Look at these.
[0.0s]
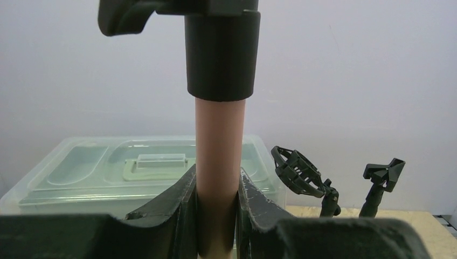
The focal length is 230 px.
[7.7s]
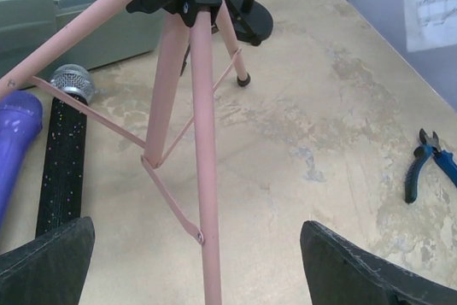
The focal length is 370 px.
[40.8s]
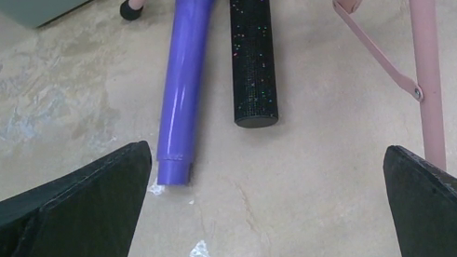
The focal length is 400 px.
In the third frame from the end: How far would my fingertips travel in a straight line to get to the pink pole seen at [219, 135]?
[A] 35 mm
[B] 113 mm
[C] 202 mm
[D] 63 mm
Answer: D
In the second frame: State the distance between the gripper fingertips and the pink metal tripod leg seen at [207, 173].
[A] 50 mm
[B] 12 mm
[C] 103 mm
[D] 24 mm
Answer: C
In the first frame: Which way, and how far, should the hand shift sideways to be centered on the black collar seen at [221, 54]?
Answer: right: 4 mm
